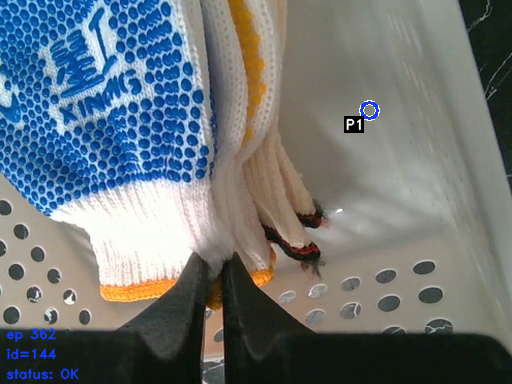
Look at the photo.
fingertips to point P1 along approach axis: 2 inches.
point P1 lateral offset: Right: 2 inches.
